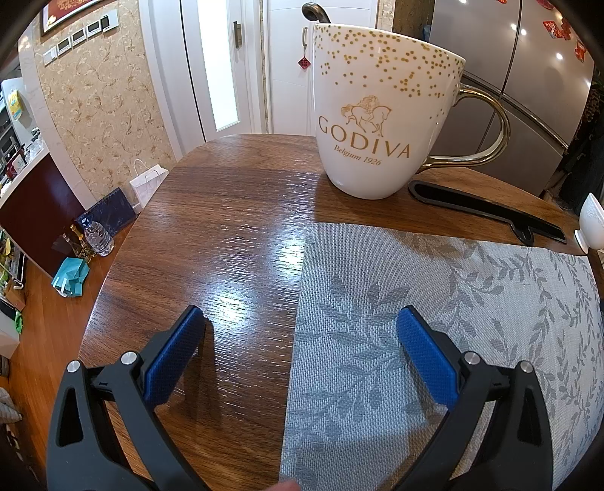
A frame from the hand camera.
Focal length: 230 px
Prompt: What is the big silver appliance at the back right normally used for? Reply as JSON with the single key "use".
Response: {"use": "keeping food and drinks cold"}

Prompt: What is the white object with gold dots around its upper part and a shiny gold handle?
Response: It is a Godiva mug.

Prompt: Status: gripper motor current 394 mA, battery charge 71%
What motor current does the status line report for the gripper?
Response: The gripper motor current is 394 mA.

Prompt: Is it the point at (234, 226) or the grey leaf-patterned placemat at (433, 302) that's farther from the camera?
Response: The point at (234, 226).

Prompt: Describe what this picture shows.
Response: A gripper with two blue-padded fingers reaches over a brown wooden table holding a mug and a placemat, with a fridge and doors in the background.

